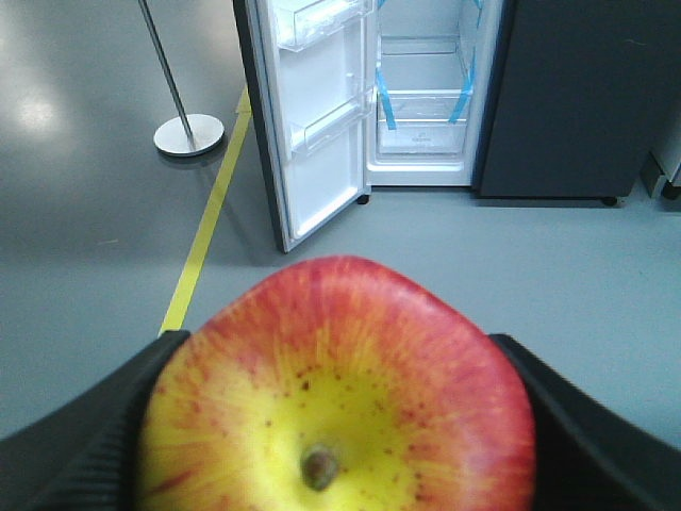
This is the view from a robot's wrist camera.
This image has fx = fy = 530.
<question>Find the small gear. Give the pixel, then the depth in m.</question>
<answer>There isn't a small gear in this view.</answer>
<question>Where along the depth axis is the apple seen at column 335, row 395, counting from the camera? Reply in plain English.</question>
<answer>About 0.09 m.</answer>
